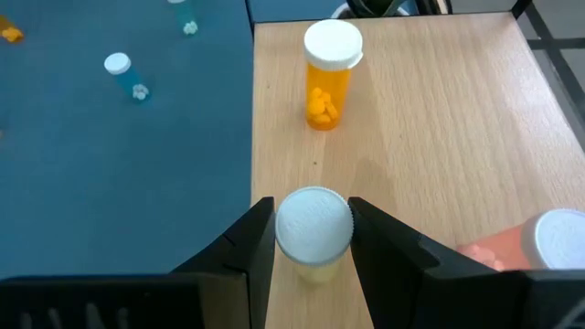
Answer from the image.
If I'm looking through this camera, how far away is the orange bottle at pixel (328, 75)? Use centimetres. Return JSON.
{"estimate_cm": 13.8}
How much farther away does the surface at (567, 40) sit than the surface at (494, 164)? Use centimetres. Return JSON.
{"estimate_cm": 135.3}
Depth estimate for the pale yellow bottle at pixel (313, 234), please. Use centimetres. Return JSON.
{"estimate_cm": 9.3}
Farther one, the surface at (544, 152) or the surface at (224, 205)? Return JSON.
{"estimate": "surface at (224, 205)"}
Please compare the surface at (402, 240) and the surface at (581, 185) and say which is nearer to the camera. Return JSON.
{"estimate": "surface at (402, 240)"}
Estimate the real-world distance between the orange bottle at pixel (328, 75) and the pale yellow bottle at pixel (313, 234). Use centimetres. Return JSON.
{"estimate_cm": 7.8}
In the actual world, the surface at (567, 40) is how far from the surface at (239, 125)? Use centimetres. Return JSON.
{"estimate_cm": 198.3}
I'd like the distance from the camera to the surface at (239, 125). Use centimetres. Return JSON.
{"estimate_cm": 36.0}
